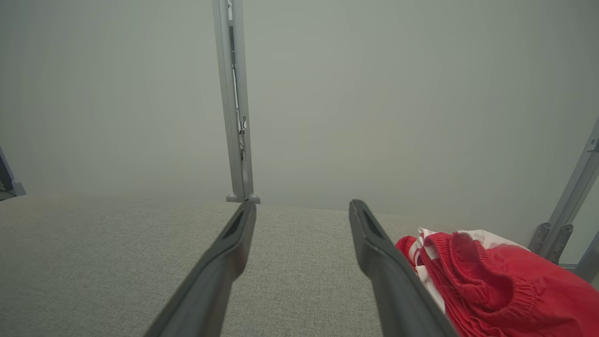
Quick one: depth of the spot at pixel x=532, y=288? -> 7.0 in
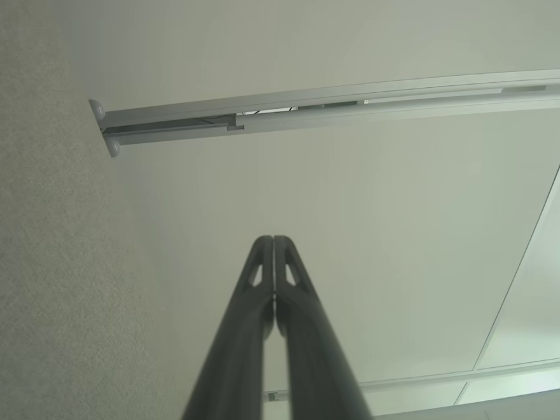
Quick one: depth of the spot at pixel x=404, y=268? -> 32.7 in
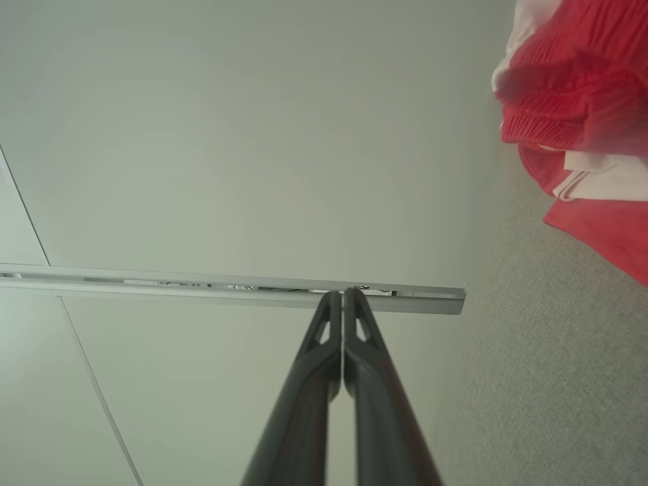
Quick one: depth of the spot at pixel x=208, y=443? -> 35.1 in
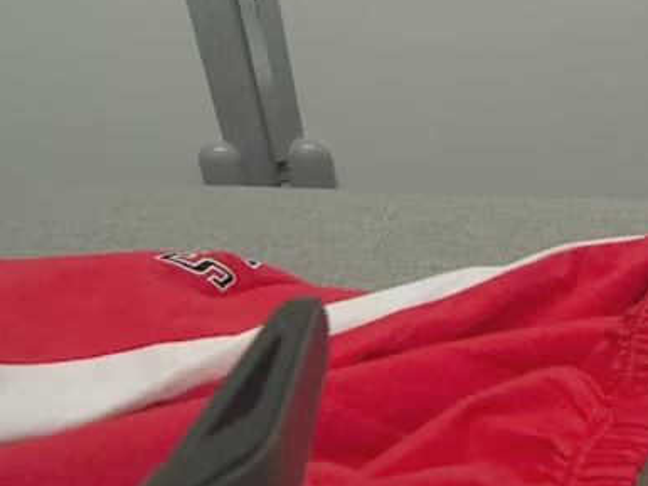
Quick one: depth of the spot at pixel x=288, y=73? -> 26.7 in
